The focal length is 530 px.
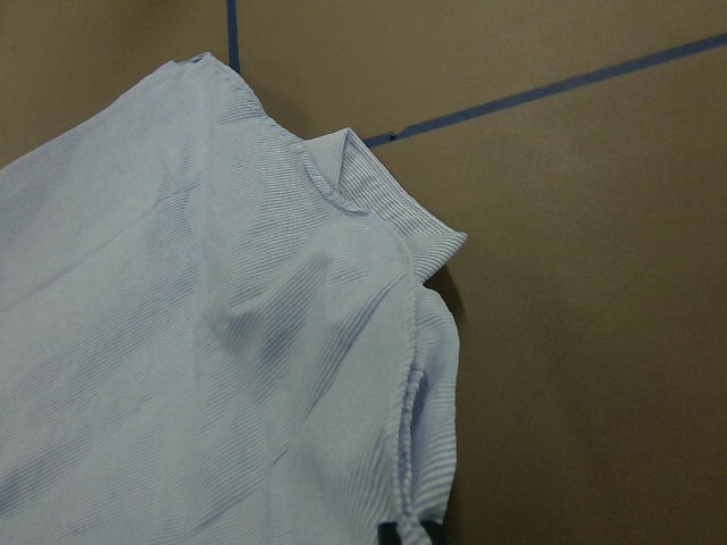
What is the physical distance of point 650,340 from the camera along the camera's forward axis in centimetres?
29.8

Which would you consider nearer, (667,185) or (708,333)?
(708,333)

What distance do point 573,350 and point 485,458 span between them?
0.081 m

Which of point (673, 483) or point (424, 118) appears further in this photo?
point (424, 118)

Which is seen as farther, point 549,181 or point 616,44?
point 616,44

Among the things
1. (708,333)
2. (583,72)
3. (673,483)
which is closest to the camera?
(673,483)

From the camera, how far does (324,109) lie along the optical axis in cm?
43.4

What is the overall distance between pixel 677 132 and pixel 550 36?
12.4cm

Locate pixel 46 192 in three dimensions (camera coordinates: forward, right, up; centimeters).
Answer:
(46.4, -28.2, 6.9)

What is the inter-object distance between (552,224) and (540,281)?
0.040 meters

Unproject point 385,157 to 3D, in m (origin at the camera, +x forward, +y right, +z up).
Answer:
(0.397, 0.016, 0.086)

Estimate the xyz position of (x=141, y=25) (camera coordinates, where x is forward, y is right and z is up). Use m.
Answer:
(0.552, -0.236, 0.259)

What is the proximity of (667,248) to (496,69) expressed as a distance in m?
0.184

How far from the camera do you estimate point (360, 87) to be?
43.4 cm

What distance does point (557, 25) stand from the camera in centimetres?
40.6

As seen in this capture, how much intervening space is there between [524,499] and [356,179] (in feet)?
0.746

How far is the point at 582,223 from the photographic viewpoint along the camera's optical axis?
0.335 metres

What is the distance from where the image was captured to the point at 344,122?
423mm

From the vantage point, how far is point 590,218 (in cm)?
33.5

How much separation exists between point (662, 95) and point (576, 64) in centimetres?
6.5

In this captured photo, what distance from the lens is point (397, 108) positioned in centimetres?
41.4

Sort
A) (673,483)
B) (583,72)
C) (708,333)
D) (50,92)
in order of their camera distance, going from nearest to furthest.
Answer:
(673,483)
(708,333)
(583,72)
(50,92)

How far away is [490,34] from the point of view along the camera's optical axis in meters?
0.420
